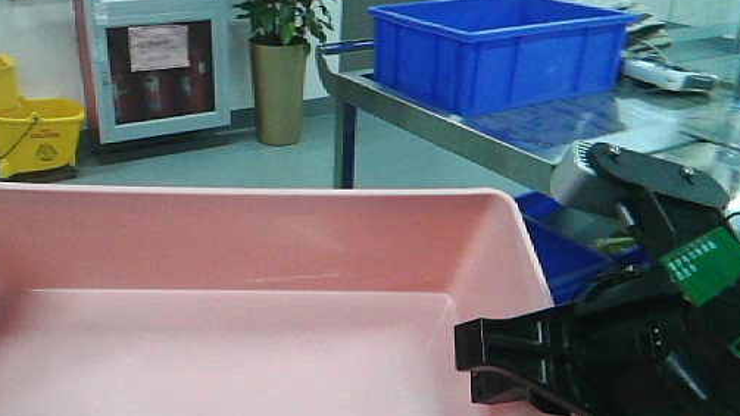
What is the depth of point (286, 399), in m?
0.436
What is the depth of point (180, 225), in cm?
42.1
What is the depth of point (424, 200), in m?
0.414
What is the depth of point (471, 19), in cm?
177.5
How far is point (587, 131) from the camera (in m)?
1.399
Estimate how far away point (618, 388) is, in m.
0.304
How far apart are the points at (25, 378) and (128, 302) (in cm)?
7.7
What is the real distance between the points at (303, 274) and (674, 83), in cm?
141.3
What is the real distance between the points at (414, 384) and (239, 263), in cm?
13.2
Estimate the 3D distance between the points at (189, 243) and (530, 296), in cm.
19.8
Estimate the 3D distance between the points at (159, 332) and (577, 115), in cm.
129.8
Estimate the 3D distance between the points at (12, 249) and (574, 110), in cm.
136.4
